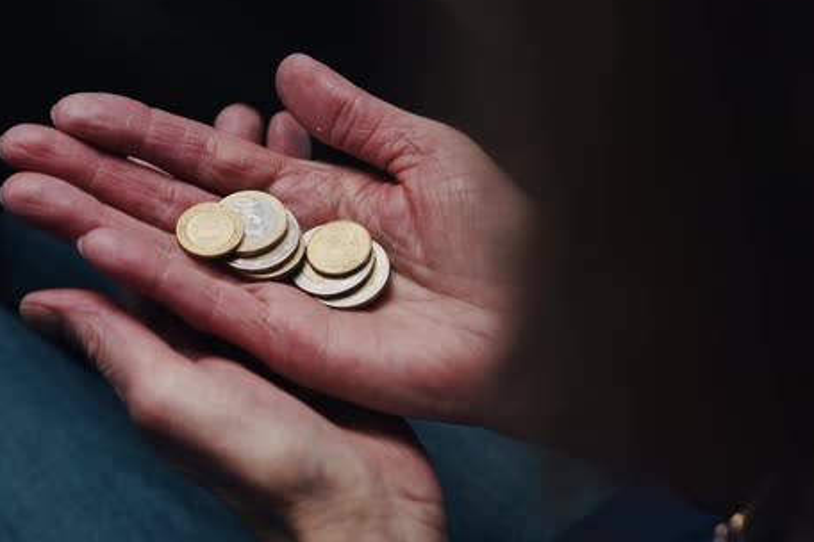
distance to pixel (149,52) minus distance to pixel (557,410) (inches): 11.9
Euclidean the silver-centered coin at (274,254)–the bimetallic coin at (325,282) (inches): 0.8
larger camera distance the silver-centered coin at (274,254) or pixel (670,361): silver-centered coin at (274,254)
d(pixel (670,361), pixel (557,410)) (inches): 1.2
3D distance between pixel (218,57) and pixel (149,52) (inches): 1.3
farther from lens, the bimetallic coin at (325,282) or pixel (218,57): pixel (218,57)
